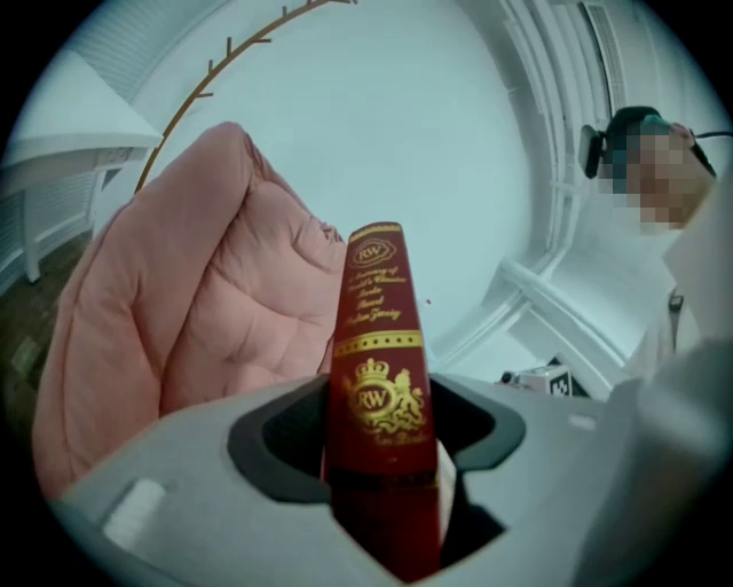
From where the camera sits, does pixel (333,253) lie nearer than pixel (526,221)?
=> Yes.
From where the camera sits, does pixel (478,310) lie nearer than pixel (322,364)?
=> No.
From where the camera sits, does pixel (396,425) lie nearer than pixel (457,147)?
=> Yes.
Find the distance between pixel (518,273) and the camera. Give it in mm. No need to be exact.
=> 1675 mm.
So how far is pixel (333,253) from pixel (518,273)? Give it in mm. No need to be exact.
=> 2229 mm.
